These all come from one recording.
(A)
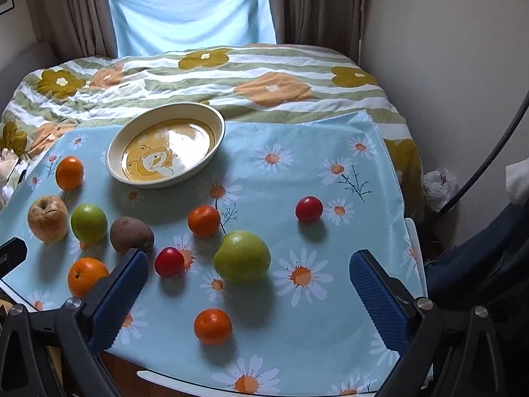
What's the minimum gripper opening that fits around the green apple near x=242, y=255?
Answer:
52 mm
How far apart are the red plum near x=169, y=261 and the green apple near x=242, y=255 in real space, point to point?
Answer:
81 mm
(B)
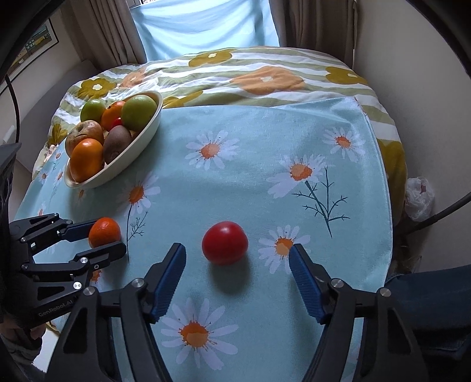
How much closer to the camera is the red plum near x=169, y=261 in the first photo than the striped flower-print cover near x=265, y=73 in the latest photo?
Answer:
370 mm
